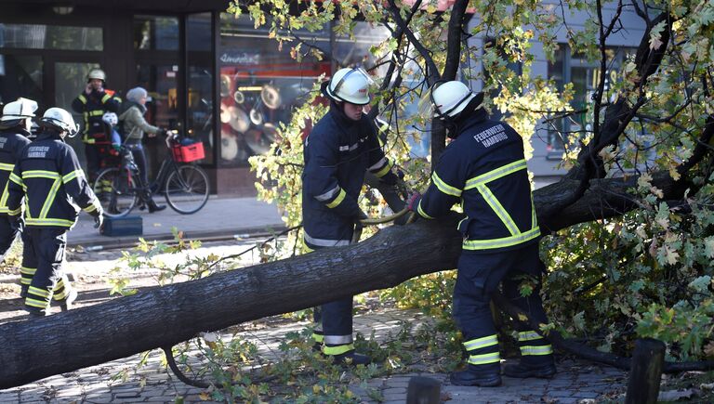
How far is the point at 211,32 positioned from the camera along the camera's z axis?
51.5ft

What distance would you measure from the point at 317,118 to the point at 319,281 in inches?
108

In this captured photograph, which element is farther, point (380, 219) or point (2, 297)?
point (2, 297)

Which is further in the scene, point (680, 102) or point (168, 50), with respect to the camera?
point (168, 50)

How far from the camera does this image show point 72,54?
14.9 metres

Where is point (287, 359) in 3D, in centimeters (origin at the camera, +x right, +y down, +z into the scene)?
(-42, 97, 575)

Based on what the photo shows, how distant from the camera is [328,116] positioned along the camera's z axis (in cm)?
605

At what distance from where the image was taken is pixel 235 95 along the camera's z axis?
16078 mm

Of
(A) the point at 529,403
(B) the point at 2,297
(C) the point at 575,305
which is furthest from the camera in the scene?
(B) the point at 2,297

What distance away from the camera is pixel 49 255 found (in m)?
7.39

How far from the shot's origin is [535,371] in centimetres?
561

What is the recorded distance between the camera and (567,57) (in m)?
21.0

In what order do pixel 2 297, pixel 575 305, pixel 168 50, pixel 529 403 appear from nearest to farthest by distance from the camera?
pixel 529 403
pixel 575 305
pixel 2 297
pixel 168 50

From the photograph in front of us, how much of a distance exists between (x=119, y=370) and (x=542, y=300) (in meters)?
2.80

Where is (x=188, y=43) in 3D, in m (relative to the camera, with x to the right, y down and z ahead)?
(-2.85, -2.69, 15.88)

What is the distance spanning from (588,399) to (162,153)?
39.0ft

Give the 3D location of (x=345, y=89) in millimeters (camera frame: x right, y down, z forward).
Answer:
(-74, -712, 5945)

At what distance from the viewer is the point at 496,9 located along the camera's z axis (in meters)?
6.31

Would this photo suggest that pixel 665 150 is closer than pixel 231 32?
Yes

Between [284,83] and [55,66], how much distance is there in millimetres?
3906

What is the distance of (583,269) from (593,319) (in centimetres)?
33

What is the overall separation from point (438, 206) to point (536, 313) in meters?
0.93

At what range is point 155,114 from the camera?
15.9m
